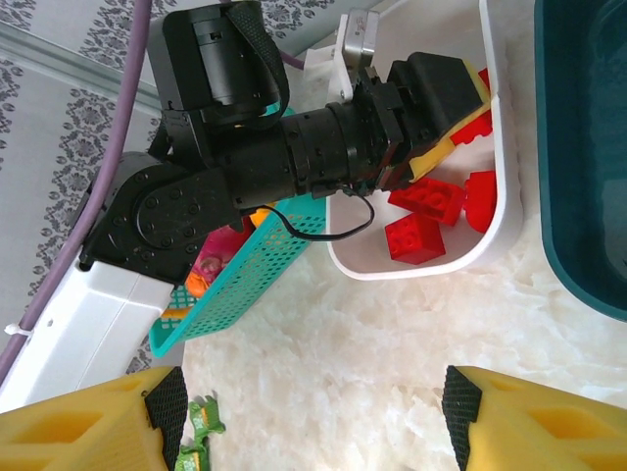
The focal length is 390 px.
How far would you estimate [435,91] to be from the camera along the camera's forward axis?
0.241m

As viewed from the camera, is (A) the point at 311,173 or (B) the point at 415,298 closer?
(A) the point at 311,173

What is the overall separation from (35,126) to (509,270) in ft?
2.286

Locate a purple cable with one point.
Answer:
[133, 59]

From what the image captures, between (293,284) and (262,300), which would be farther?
(262,300)

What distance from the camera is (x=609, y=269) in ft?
0.797

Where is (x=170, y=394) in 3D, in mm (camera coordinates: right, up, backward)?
(-31, -34, -84)

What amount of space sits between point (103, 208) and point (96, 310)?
55 mm

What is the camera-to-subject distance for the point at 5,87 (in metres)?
0.580

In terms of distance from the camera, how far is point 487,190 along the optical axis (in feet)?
0.934

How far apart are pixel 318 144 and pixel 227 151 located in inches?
2.33

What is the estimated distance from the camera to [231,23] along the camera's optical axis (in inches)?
8.25

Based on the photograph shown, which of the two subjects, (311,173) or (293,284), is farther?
(293,284)

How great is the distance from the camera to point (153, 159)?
0.219 meters

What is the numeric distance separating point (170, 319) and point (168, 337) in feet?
0.085

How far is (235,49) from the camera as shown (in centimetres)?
21.2

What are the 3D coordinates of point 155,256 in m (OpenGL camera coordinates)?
(-0.089, -0.009, -0.216)

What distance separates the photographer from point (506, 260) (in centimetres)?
29.9
